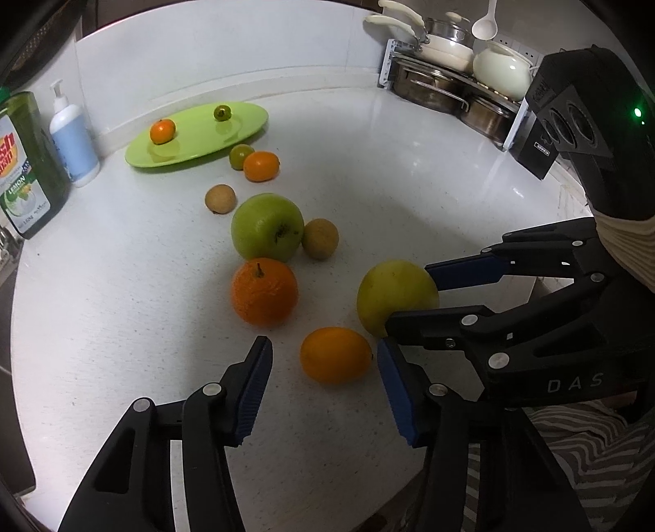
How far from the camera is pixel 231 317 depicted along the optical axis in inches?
6.14

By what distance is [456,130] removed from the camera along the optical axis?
0.44 meters

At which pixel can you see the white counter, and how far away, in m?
(409,196), 0.250 m

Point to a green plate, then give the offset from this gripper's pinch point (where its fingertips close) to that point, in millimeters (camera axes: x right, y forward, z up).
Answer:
(245, 119), offset (-120, 185, 277)

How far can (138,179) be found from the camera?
0.24m

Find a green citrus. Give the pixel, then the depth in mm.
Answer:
(240,156), 234 mm

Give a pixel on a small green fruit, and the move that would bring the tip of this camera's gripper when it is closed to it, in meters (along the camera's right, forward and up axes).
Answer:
(222, 112), offset (-0.157, 0.173, 0.291)

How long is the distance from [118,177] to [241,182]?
0.20 metres

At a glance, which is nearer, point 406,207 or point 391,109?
point 406,207

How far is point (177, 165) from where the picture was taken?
0.25 m

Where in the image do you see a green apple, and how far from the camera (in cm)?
(267, 227), 14.9 cm

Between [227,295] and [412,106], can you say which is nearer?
[227,295]

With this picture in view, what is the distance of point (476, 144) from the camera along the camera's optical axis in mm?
410

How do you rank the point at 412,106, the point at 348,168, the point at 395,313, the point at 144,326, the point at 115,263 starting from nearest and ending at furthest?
the point at 395,313, the point at 144,326, the point at 115,263, the point at 348,168, the point at 412,106

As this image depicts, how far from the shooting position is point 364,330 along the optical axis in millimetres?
160

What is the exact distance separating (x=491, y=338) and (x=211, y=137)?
0.38m

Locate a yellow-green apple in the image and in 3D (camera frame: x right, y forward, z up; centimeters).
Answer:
[395, 295], at (3.7, 12.7, -0.9)

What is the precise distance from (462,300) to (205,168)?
0.30 meters

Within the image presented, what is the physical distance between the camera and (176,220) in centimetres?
20.1

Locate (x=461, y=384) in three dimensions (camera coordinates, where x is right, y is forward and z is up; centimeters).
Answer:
(9.4, 14.2, -7.2)

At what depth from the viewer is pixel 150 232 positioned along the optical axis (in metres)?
0.19

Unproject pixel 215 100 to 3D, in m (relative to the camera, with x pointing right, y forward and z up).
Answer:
(-0.208, 0.361, 0.340)

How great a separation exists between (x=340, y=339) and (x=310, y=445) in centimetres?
6.4
